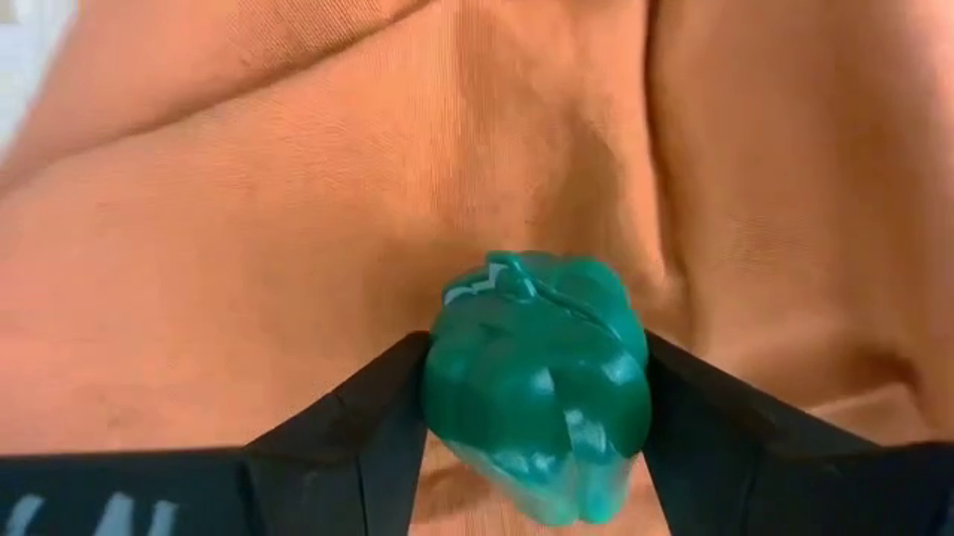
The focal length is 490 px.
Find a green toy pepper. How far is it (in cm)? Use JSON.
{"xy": [538, 383], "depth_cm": 7.8}
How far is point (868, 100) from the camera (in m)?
0.086
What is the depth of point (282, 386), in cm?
10.8
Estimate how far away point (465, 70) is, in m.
0.098
